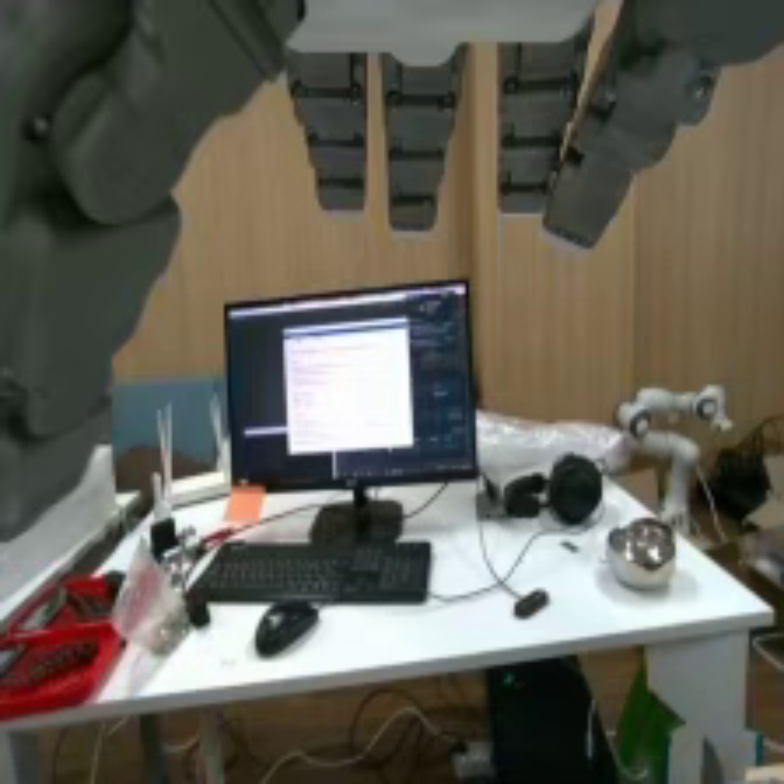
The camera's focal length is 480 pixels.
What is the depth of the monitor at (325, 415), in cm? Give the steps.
Physical size: about 53.9 cm
Edges: (232, 422), (473, 406)
Apparent size = sqrt((473 - 232)^2 + (422 - 406)^2) = 242 px
Distance from the camera = focal length * physical size / apparent size = 480 * 53.9 / 242 = 106.9 cm
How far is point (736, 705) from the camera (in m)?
0.77
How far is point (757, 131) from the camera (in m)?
2.82
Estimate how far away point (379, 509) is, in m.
1.13
